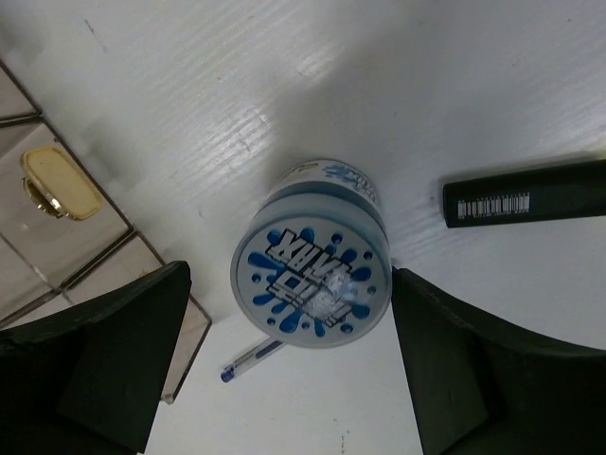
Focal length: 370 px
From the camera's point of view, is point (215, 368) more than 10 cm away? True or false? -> true
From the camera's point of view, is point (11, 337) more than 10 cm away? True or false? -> false
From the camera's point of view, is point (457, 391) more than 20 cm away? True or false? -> false
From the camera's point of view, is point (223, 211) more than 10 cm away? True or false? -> true
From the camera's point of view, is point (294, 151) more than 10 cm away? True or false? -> true
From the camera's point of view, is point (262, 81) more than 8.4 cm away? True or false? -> true
